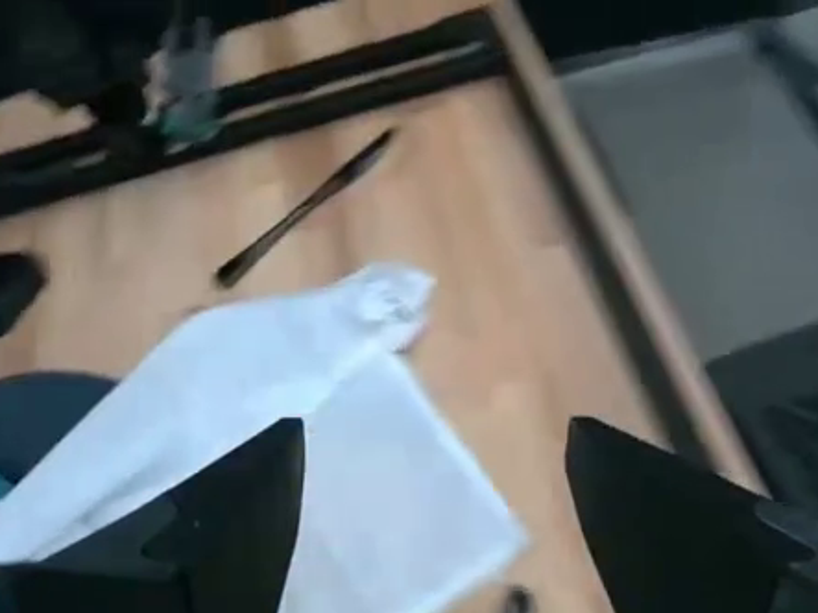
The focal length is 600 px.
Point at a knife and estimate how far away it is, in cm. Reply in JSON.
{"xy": [311, 204], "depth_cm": 55.1}
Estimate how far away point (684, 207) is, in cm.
139.4
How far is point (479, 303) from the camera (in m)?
0.478
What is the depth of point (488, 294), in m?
0.481
